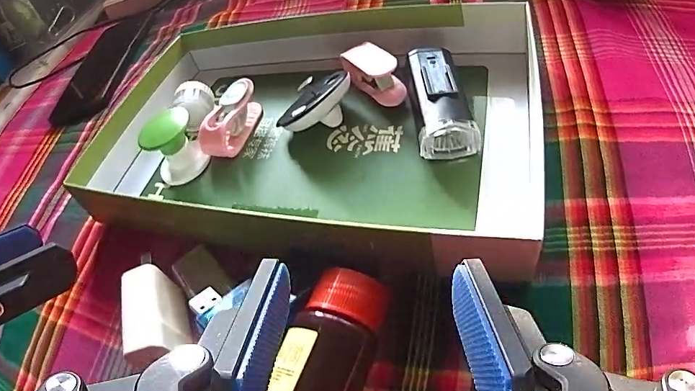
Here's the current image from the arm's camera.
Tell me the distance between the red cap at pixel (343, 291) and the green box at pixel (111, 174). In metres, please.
The 3D distance between the red cap at pixel (343, 291) and the green box at pixel (111, 174) comes to 0.183 m.
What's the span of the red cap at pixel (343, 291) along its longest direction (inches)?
Based on the photo, the length of the red cap at pixel (343, 291) is estimated at 1.0 in.
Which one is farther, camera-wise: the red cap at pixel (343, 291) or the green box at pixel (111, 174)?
When the red cap at pixel (343, 291) and the green box at pixel (111, 174) are compared by camera distance, the farther is the green box.
